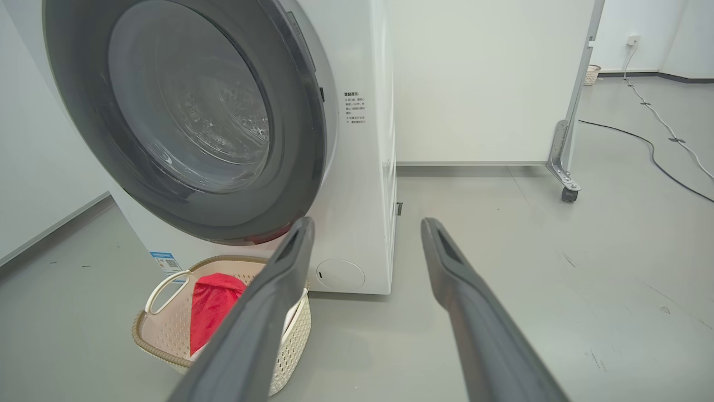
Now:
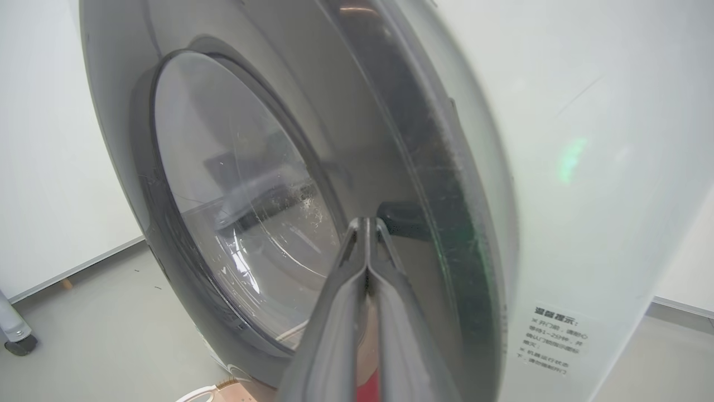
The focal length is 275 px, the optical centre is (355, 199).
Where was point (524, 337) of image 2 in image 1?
[345, 110]
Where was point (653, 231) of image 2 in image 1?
[361, 47]
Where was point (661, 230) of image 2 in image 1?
[362, 46]
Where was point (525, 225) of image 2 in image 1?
[328, 59]
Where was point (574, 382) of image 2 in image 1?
[368, 123]
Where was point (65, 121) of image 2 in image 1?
out of view
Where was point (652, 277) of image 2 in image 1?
[368, 64]
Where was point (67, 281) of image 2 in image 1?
out of view
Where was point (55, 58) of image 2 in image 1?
out of view
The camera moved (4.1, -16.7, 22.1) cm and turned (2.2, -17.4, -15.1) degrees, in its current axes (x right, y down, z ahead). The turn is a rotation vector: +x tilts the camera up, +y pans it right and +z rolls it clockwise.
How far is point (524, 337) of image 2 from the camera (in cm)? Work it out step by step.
In image 1: (345, 110)
Lens distortion: small
Corrected for the turn = (345, 110) rotated by (-2.2, 17.4, 15.1) degrees = (453, 129)
Disparity in y = 129 - 337 = -208 px
Pixels from centre = 129 - 199 = -70 px
Depth = (focal length * move down - pixels from centre * move ahead) / disparity = (275 * (-16.7) - (-70) * 22.1) / (-208) = (-4592.5 - (-1547)) / (-208) = -3045.5 / (-208) = 14.6 cm
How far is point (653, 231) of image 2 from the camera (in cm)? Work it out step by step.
In image 1: (361, 47)
Lens distortion: too large to triangulate
Estimated depth ≈ 10.0 cm
